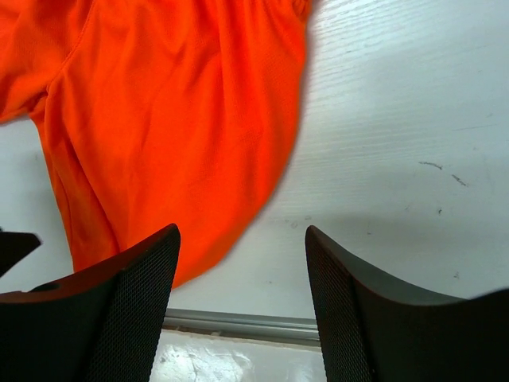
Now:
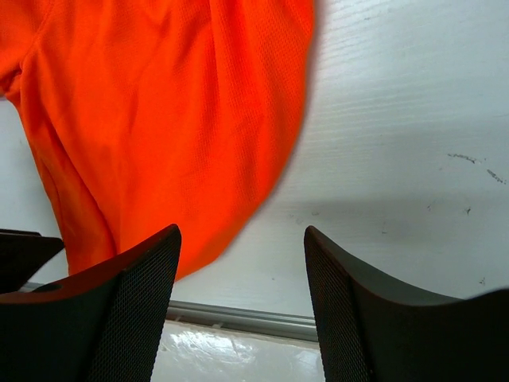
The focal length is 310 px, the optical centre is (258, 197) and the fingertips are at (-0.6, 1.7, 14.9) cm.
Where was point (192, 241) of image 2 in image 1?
[194, 245]
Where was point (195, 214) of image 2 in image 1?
[199, 220]
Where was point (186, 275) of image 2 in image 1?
[186, 281]
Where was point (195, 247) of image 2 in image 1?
[197, 252]
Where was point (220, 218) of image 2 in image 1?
[222, 223]
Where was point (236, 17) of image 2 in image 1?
[242, 49]
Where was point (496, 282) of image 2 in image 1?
[468, 275]
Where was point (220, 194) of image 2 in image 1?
[223, 200]
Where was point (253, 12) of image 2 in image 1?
[256, 44]
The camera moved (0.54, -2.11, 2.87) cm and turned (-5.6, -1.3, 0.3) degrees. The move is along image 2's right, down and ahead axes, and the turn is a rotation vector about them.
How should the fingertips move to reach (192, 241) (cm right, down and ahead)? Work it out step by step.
Match in image 1: (194, 245)
Lens distortion: small
Without the rotation = (194, 245) rotated by (5.6, 1.3, -0.3) degrees = (202, 215)
Disparity in y = 215 - 241 = -26 px
Pixels from centre = 215 - 197 = 18 px
Depth = (focal length × move down - pixels from centre × move ahead) / disparity = (310 × (-2.11) - 18 × 2.87) / (-26) = (-654.1 - 51.66) / (-26) = -705.76 / (-26) = 27.1 cm
Right of the camera = (x - centre x) × depth / focal length = (192 - 258) × 27.1 / 310 = -5.8 cm
Down from the camera = (y - centre y) × depth / focal length = (241 - 197) × 27.1 / 310 = 3.8 cm
Offset = (right, down, depth) - fingertips = (-5.8, 3.8, 27.1) - (-0.6, 1.7, 14.9) = (-5.2, 2.1, 12.2) cm
If I closed now, would that point be between the fingertips? no
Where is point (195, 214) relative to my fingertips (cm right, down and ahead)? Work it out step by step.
Match in image 1: (199, 220)
Lens distortion: small
Without the rotation = (199, 220) rotated by (5.6, 1.3, -0.3) degrees = (206, 190)
Disparity in y = 190 - 214 = -24 px
Pixels from centre = 190 - 197 = -7 px
Depth = (focal length × move down - pixels from centre × move ahead) / disparity = (310 × (-2.11) - (-7) × 2.87) / (-24) = (-654.1 - (-20.09)) / (-24) = -634.01 / (-24) = 26.4 cm
Right of the camera = (x - centre x) × depth / focal length = (195 - 258) × 26.4 / 310 = -5.4 cm
Down from the camera = (y - centre y) × depth / focal length = (214 - 197) × 26.4 / 310 = 1.4 cm
Offset = (right, down, depth) - fingertips = (-5.4, 1.4, 26.4) - (-0.6, 1.7, 14.9) = (-4.8, -0.3, 11.5) cm
If I closed now, would that point be between the fingertips? no
